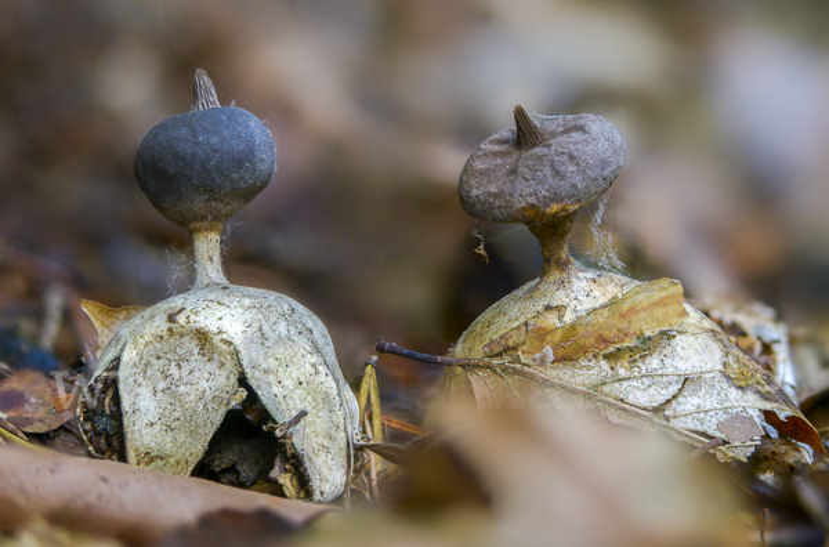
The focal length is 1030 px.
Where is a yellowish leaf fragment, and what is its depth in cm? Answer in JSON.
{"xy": [598, 325], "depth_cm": 10.2}
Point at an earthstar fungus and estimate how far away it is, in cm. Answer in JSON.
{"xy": [216, 328], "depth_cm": 9.5}
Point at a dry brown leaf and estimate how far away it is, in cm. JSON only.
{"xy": [622, 361], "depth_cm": 10.0}
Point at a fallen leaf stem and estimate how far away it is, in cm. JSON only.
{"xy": [554, 386], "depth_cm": 9.7}
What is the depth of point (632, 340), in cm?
10.2
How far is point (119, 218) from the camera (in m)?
0.136
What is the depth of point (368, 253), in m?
0.142
